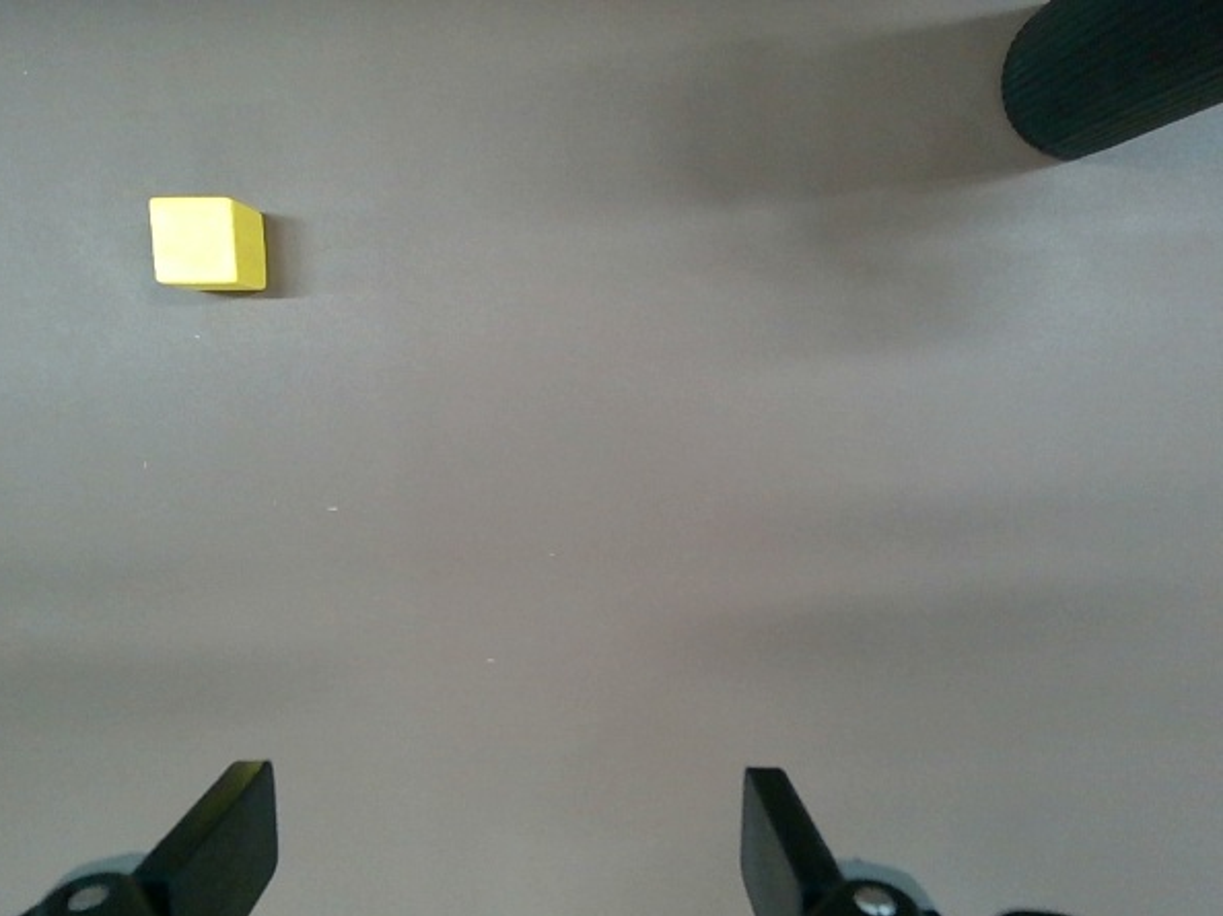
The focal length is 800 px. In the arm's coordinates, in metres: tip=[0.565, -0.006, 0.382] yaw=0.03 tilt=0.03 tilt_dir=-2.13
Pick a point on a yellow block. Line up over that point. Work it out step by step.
Yellow block: at (208, 241)
Going straight down, the gripper lands at: (556, 506)
Offset right in the image ~ -0.201 m
Offset up in the image ~ 0.169 m
Image right, in the arm's axes = (cos(yaw), sin(yaw)) = (cos(0.03), sin(0.03)) = (1.000, 0.030)
Image up, in the arm's axes = (-sin(yaw), cos(yaw)) = (-0.030, 1.000)
Move = offset right * image right + offset up * image up = -0.201 * (1.000, 0.030) + 0.169 * (-0.030, 1.000) = (-0.206, 0.163) m
New position = tip + move = (0.565, -0.006) + (-0.206, 0.163) = (0.359, 0.157) m
Length of the move = sqrt((-0.206)**2 + 0.163**2) = 0.263 m
Already lined up (within 0.02 m)? 0.263 >= 0.02, so no
